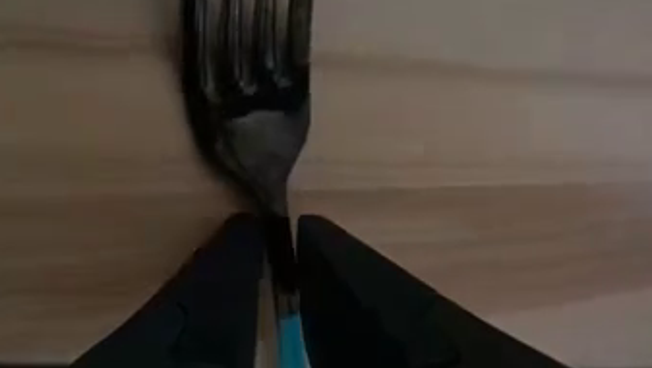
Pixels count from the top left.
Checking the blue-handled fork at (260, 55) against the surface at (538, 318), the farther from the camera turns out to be the surface at (538, 318).
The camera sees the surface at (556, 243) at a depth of 141 mm.
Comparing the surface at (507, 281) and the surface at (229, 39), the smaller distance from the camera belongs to the surface at (229, 39).
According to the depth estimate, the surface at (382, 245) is 119 mm from the camera.
